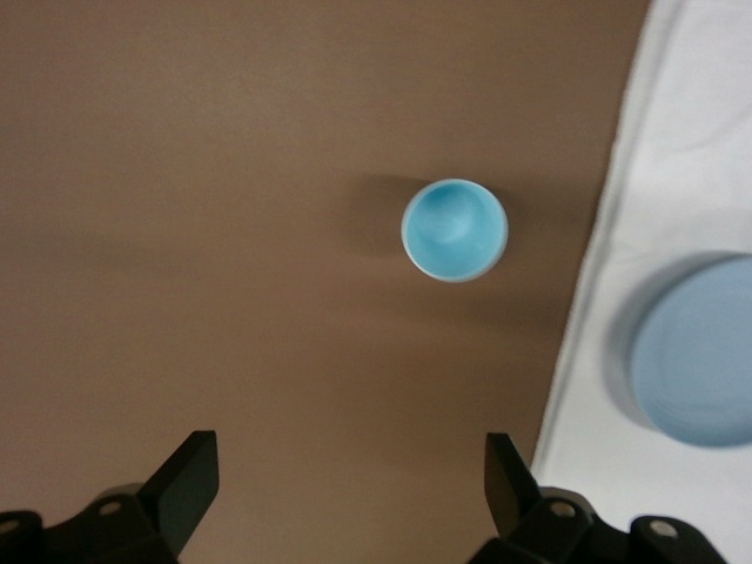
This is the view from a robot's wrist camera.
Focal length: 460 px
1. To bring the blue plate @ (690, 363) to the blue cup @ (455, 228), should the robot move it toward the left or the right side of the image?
Left
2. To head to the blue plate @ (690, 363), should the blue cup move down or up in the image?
Down
